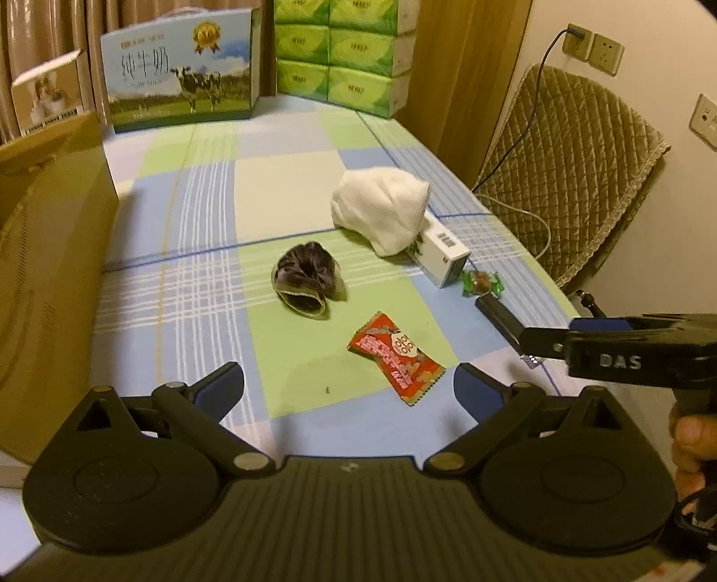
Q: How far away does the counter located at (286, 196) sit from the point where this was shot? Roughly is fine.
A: Around 37 cm
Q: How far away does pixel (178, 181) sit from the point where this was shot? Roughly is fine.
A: Around 37 cm
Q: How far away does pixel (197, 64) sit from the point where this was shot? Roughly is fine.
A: Around 41 cm
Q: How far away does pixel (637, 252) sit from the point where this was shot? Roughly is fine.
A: Around 55 cm
